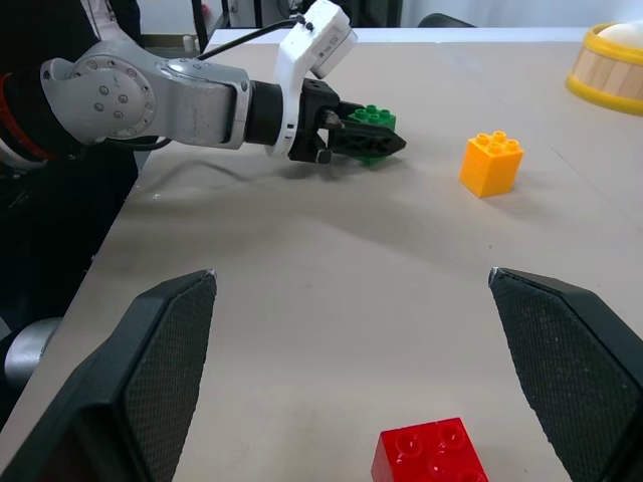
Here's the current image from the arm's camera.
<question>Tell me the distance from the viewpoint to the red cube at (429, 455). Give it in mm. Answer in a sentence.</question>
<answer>The estimated depth of the red cube at (429, 455) from the camera is 146 millimeters.</answer>
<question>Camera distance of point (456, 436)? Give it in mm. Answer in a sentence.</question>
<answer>The distance from the camera to point (456, 436) comes out to 152 millimeters.</answer>
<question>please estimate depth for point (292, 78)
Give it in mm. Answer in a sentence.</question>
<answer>The picture puts point (292, 78) at a depth of 301 millimeters.</answer>
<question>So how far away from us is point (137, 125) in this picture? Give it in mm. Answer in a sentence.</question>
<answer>Relative to the camera, point (137, 125) sits at a depth of 279 millimeters.</answer>
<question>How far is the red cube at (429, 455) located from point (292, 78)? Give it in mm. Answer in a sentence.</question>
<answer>Measured point to point, the red cube at (429, 455) and point (292, 78) are 261 millimeters apart.</answer>
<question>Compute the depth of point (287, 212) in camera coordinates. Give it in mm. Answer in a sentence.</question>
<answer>From the lens, point (287, 212) is about 319 millimeters away.</answer>
